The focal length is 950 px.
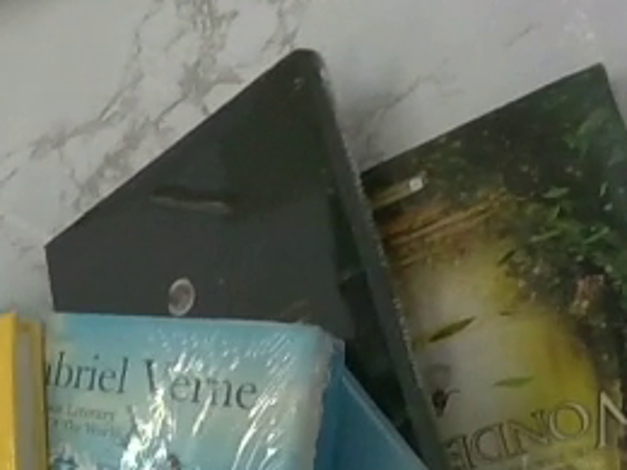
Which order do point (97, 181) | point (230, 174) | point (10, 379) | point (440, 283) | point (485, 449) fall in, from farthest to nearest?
1. point (97, 181)
2. point (230, 174)
3. point (440, 283)
4. point (485, 449)
5. point (10, 379)

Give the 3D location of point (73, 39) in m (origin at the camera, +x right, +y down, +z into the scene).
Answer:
(-0.121, -0.098, 0.480)

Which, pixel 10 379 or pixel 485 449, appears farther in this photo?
pixel 485 449

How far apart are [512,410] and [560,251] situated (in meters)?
0.053

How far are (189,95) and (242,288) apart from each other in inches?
4.99

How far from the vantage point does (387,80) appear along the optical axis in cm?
38.5

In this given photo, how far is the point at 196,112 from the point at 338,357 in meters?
0.212

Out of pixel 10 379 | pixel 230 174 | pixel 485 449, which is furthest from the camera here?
pixel 230 174

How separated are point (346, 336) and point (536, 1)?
14.8cm

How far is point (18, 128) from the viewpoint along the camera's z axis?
478 mm

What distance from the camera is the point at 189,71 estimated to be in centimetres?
43.5

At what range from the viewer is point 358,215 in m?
0.322

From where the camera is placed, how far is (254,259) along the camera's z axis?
13.29 inches

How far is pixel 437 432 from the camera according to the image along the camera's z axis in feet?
0.947

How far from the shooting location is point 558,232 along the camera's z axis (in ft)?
1.033

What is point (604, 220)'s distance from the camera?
310mm

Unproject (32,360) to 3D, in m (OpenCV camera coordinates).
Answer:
(-0.082, 0.036, 0.267)

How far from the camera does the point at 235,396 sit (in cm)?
23.9

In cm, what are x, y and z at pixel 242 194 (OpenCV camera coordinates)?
(-2.7, -1.4, 34.9)

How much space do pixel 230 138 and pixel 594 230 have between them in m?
0.133

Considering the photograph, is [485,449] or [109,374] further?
[485,449]

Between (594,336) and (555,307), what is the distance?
1.5cm

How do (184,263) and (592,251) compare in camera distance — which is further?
(184,263)
